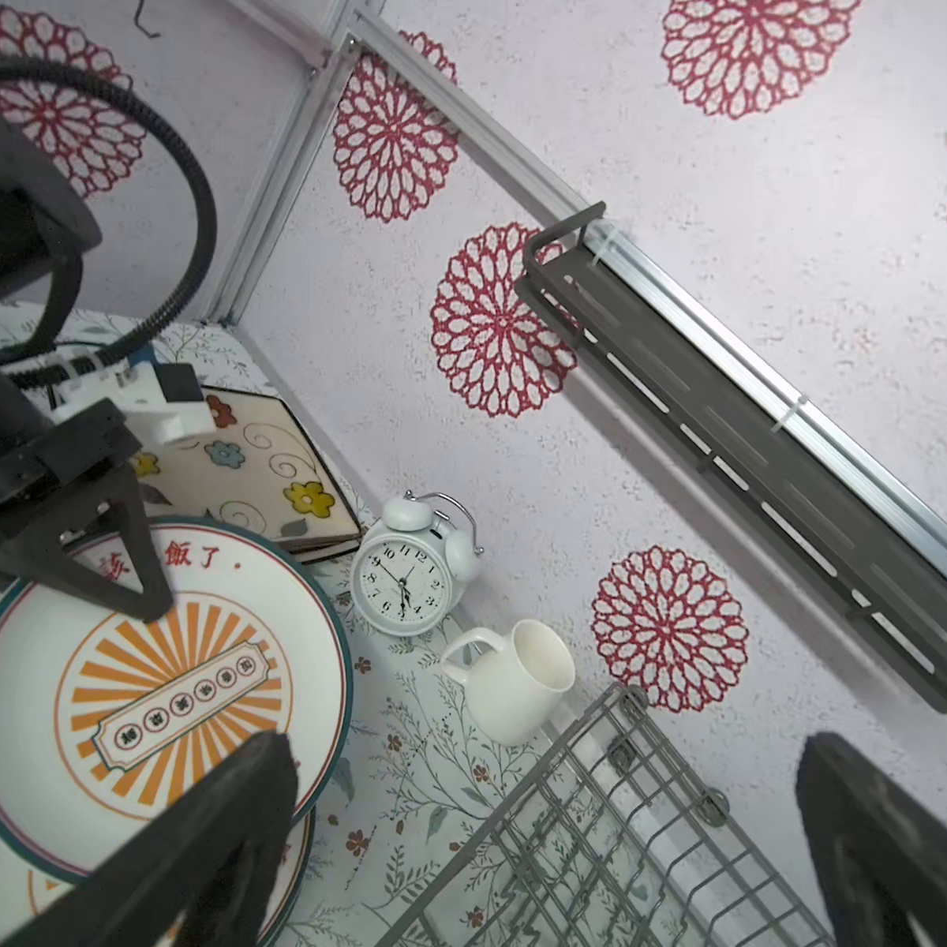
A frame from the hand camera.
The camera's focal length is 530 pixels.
### Which is closer to the hand's fingertips, the clock or the round white plate at pixel (104, 708)? Use a full sentence.
For the clock versus the round white plate at pixel (104, 708), the item nearer the tool tip is the round white plate.

